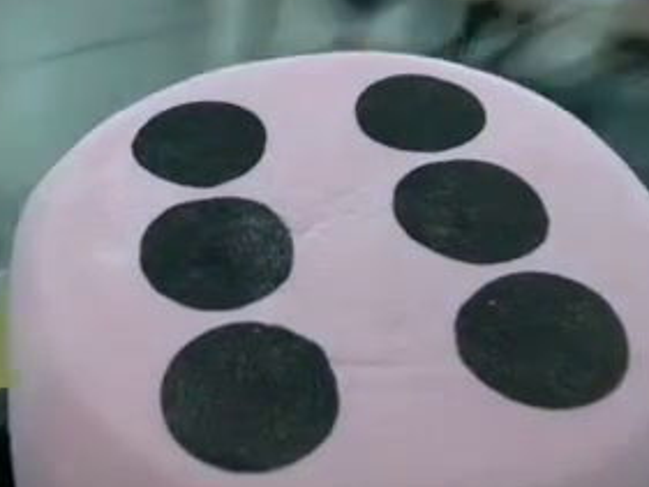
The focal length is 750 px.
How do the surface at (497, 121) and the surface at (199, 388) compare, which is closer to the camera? The surface at (199, 388).
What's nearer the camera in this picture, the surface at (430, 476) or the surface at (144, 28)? The surface at (430, 476).
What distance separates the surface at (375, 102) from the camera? 10.5 centimeters.
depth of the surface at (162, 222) 8.8 centimeters.
